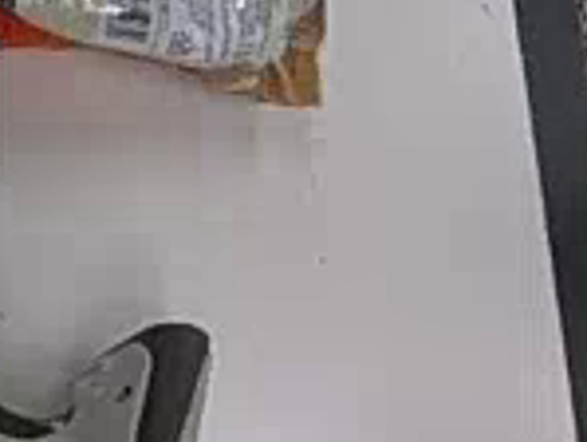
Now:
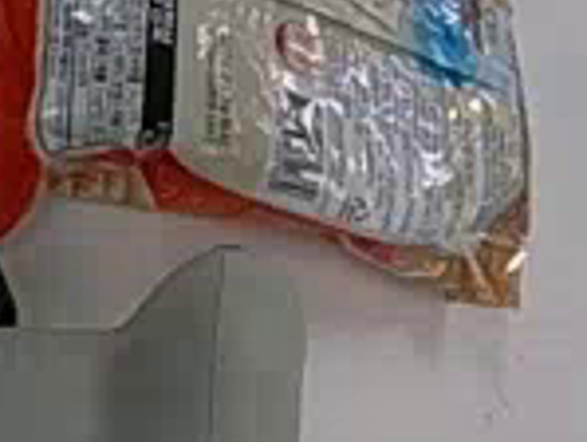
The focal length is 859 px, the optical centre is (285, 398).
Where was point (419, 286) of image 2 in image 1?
[237, 96]
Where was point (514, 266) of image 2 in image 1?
[315, 64]
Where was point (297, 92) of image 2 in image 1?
out of view
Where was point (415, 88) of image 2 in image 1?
out of view
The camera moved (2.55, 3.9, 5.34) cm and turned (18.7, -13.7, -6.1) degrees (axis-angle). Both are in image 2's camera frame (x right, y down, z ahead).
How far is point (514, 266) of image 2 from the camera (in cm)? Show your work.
Same point in image 1: (315, 64)
Lens distortion: small
Without the rotation = (315, 64) rotated by (-18.7, 13.7, 6.1) degrees = (539, 369)
Disparity in y = 369 − 266 = 103 px
Pixels from centre = 369 − 398 = -29 px
Depth = (focal length × move down − pixels from centre × move ahead) / disparity = (859 × 3.9 − (-29) × 5.34) / 103 = (3350.1 − (-154.86)) / 103 = 3504.96 / 103 = 34.0 cm
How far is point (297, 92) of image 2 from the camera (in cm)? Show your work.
Same point in image 1: out of view, so can't triangulate
Estimated depth ≈ 25.9 cm
